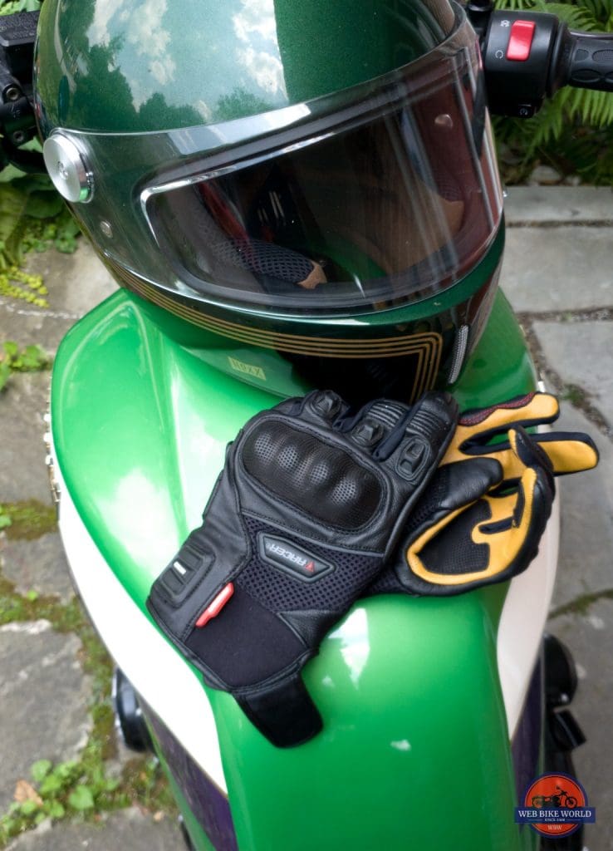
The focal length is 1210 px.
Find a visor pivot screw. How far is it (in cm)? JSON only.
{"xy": [68, 169], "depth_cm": 72.6}
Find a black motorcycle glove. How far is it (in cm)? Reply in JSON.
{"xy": [295, 544], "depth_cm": 68.4}
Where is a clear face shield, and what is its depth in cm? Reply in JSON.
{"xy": [309, 195], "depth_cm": 71.3}
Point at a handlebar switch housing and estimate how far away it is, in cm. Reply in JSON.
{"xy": [519, 61], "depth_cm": 77.5}
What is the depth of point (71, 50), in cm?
71.6
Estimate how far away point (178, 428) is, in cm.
76.9
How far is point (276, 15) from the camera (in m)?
0.676
